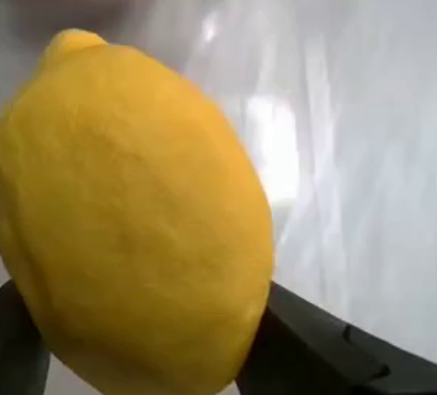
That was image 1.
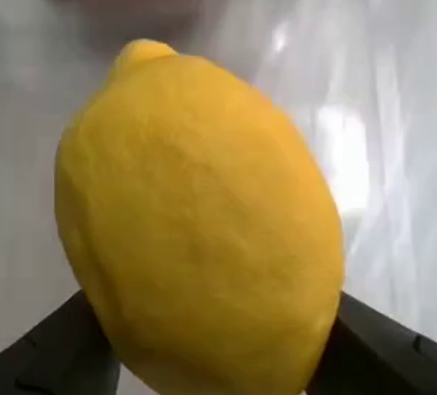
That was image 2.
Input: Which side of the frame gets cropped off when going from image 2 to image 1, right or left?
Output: left
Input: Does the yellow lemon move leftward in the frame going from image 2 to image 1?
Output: yes
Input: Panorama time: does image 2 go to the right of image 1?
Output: no
